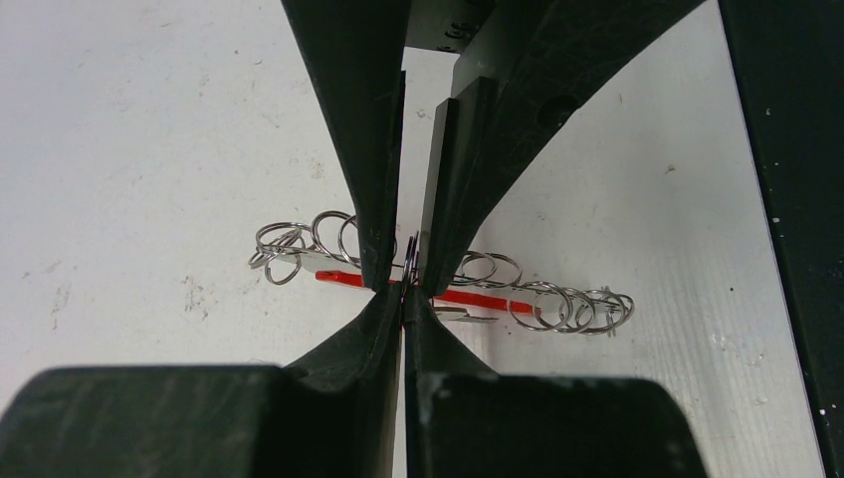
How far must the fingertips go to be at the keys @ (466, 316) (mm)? About 100 mm
